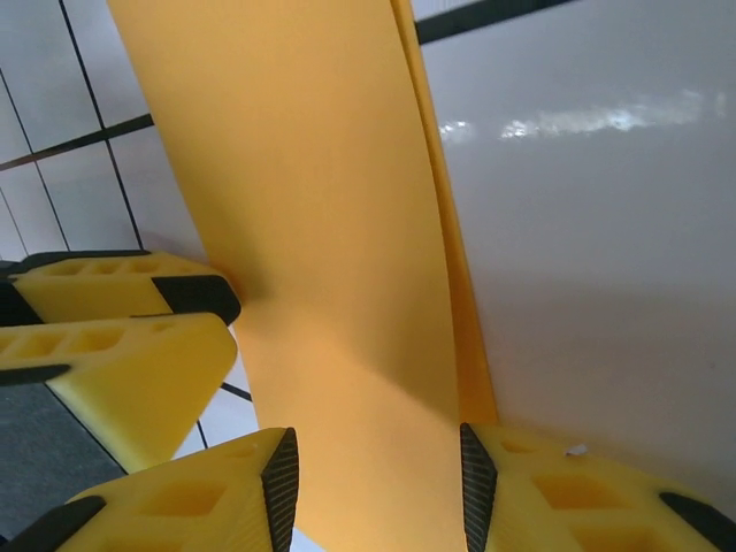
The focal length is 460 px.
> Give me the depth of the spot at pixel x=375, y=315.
It's about 4.3 inches away.
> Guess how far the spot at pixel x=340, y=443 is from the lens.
The camera is 5.4 inches from the spot at pixel x=340, y=443.
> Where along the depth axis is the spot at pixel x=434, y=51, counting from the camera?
Close to 3.0 inches.
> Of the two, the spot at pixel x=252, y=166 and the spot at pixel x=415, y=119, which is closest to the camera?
It's the spot at pixel x=415, y=119.
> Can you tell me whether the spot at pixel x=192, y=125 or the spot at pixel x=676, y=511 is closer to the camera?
The spot at pixel x=676, y=511 is nearer the lens.
